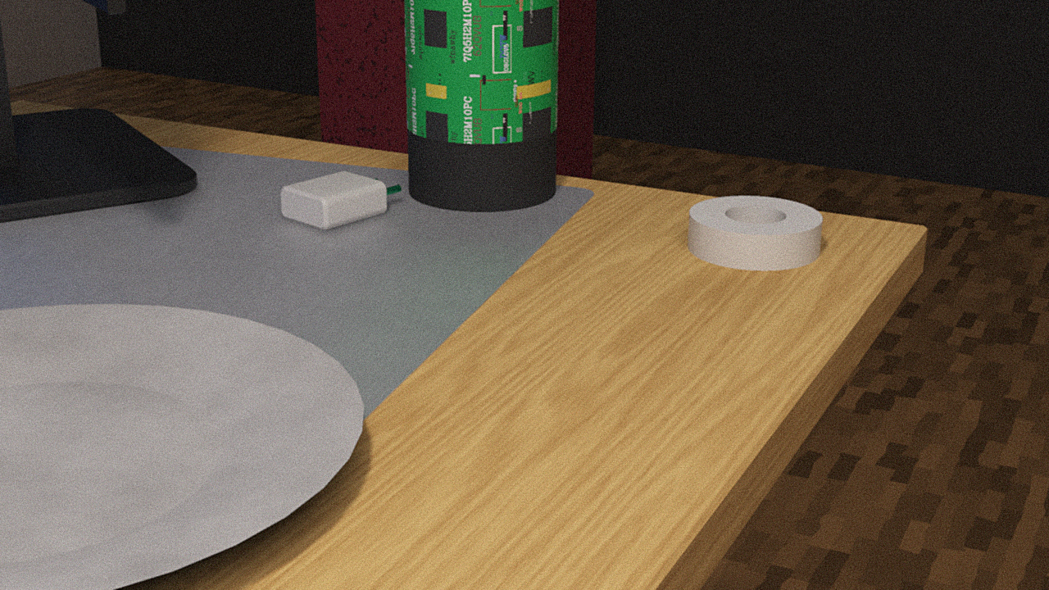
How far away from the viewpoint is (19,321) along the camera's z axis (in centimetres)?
60.3

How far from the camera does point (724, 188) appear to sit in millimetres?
3277

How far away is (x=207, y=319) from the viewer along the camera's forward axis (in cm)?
60.3

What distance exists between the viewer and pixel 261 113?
3942mm

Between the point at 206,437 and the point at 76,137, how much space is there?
1.507ft

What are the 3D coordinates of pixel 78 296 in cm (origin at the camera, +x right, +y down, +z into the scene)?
(-21.3, 0.1, 67.7)

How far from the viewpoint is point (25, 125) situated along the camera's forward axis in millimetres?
952

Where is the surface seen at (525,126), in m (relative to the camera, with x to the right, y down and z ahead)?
(0.001, -0.095, 0.799)

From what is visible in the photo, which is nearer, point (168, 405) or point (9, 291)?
point (168, 405)

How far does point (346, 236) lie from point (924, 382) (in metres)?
1.661

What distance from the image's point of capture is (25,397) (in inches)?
22.00

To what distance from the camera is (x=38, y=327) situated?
1.970 feet

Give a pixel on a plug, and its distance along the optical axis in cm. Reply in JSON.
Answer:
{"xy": [335, 199], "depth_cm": 77.2}

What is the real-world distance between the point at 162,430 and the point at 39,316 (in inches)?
4.38

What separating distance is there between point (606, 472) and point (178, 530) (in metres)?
0.154

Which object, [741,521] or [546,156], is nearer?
[741,521]

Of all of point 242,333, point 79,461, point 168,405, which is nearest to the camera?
point 79,461

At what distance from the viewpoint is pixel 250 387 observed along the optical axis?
555 mm
